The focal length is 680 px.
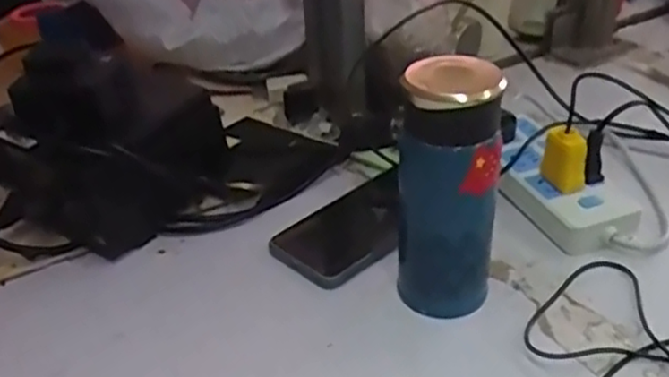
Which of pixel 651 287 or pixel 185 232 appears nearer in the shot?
pixel 651 287

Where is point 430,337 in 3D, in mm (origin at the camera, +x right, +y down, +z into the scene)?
(64, 99, 456)

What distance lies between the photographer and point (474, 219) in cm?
43.5

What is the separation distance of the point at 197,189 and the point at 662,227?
0.377m

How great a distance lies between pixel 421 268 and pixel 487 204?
2.37 inches

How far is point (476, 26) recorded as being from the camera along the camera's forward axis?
30.86 inches

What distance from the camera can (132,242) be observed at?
545 millimetres

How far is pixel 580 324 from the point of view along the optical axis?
46.0 cm

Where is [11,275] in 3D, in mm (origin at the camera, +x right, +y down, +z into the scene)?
(-247, 66, 523)

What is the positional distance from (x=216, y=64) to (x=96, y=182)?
272 mm

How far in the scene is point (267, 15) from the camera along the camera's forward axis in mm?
780

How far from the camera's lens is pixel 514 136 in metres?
0.601

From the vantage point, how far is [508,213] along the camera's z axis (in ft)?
1.760

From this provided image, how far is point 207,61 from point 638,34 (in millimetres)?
562

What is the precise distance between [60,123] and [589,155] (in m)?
0.407

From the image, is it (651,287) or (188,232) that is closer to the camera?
(651,287)

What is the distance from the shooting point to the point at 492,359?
0.433 metres

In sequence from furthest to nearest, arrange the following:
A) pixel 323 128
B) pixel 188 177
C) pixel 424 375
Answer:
pixel 323 128 > pixel 188 177 > pixel 424 375

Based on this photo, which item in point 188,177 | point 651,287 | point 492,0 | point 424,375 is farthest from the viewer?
point 492,0

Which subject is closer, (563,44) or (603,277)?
(603,277)

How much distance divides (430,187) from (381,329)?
108 mm

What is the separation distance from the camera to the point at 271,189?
58.5 centimetres

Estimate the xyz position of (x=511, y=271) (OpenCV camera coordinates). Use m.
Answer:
(0.131, 0.062, 0.504)
